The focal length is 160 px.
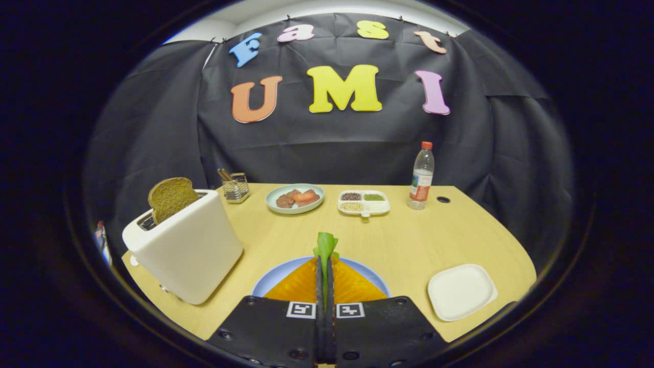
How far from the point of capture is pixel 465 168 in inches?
27.19

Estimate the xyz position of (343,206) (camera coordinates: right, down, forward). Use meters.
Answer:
(0.037, 0.068, 0.510)

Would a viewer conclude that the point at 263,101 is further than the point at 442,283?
Yes

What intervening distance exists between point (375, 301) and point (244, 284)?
0.925 ft

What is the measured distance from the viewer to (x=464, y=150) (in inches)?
25.89

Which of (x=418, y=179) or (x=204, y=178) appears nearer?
(x=418, y=179)

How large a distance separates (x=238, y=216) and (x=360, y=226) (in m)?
0.389

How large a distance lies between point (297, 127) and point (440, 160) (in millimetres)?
764

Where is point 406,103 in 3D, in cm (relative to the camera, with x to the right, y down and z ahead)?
(36.6, -46.9, 64.4)

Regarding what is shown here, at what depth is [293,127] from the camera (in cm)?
74.5

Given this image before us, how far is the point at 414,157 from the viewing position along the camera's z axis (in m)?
0.742

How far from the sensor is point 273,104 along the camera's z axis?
27.85 inches

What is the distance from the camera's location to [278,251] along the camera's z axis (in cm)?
32.9

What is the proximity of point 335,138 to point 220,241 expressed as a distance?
67.7 cm

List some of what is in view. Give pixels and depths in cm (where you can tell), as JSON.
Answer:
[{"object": "plastic bottle", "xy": [421, 176], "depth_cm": 43.5}, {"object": "white square tray", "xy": [460, 291]}, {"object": "leafy greens", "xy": [325, 244], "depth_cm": 14.6}, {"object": "wooden table", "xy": [409, 239], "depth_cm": 33.8}, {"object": "light blue plate", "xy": [274, 276], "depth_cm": 21.9}, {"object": "wire holder", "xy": [235, 188]}]

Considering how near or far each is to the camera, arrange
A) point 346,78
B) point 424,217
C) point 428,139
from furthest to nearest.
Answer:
point 428,139 → point 346,78 → point 424,217

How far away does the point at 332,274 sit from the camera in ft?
0.341

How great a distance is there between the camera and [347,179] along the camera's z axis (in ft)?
2.681
